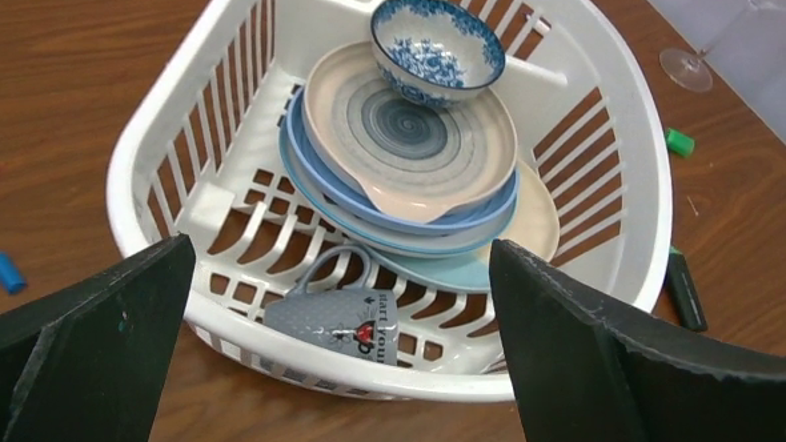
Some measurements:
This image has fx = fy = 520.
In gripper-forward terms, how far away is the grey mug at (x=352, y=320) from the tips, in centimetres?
About 6.8 cm.
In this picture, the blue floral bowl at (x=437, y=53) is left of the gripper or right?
The answer is right.
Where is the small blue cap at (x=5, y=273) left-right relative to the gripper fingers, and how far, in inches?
About 9.6 in to the left.
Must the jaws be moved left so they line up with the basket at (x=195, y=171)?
yes
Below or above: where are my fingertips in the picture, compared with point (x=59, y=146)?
The fingertips appear below point (x=59, y=146) in the picture.
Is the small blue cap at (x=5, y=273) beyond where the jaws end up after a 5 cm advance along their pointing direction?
yes
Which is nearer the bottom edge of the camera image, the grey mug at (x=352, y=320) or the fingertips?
The grey mug at (x=352, y=320) is nearer the bottom of the camera image than the fingertips.
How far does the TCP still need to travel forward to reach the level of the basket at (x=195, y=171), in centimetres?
15.6 cm along the approach axis.
